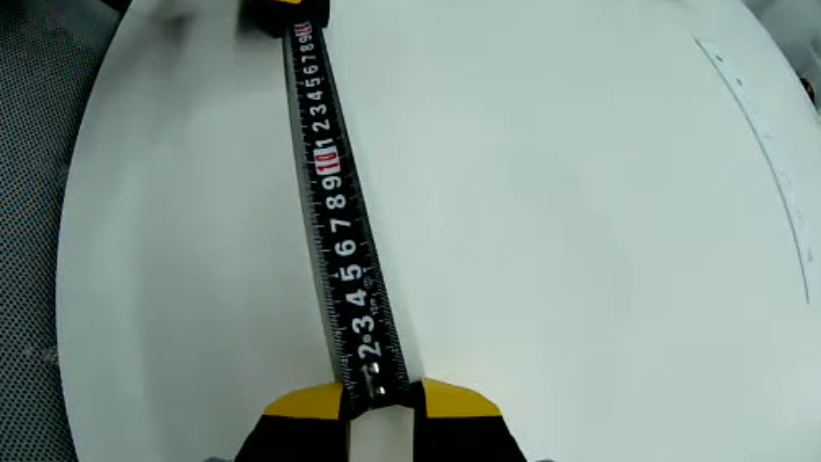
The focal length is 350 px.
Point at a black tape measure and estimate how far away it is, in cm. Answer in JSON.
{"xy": [351, 286], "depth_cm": 11.8}
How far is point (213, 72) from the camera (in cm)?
18.7
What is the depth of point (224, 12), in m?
0.214
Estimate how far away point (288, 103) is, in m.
0.173
